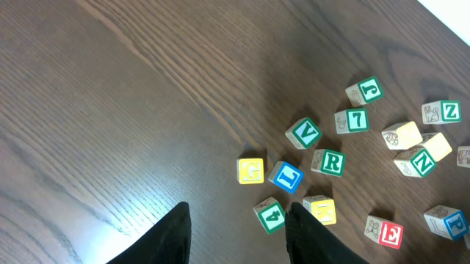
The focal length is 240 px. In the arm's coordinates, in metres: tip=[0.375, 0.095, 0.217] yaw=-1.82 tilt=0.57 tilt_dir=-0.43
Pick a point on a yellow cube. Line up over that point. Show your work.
Yellow cube: pixel (250, 169)
Where the gripper would land: (216, 175)
Error right in the picture ≈ 0.041 m
Error up in the picture ≈ 0.009 m
Picture right, in the arm's axes = (cos(yaw), sin(yaw)) = (cos(-1.82), sin(-1.82)) = (-0.247, -0.969)
Picture up, in the arm's axes = (-sin(yaw), cos(yaw)) = (0.969, -0.247)
Move = error right * picture right + error up * picture up = 0.041 * (-0.247, -0.969) + 0.009 * (0.969, -0.247) = (-0.001, -0.042) m
Goal = tip + move = (0.375, 0.095) + (-0.001, -0.042) = (0.374, 0.053) m
Length of the move = sqrt((-0.001)^2 + (-0.042)^2) = 0.042 m
Lined up before moving (within 0.02 m)? 0.042 >= 0.02, so no
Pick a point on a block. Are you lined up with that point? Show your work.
Block: pixel (286, 175)
Where the gripper would land: (216, 175)
Error right in the picture ≈ 0.086 m
Error up in the picture ≈ 0.002 m
Picture right, in the arm's axes = (cos(yaw), sin(yaw)) = (cos(-1.82), sin(-1.82)) = (-0.247, -0.969)
Picture up, in the arm's axes = (-sin(yaw), cos(yaw)) = (0.969, -0.247)
Move = error right * picture right + error up * picture up = 0.086 * (-0.247, -0.969) + 0.002 * (0.969, -0.247) = (-0.019, -0.084) m
Goal = tip + move = (0.375, 0.095) + (-0.019, -0.084) = (0.356, 0.011) m
Length of the move = sqrt((-0.019)^2 + (-0.084)^2) = 0.086 m
Lined up (within 0.02 m)? 0.086 >= 0.02, so no
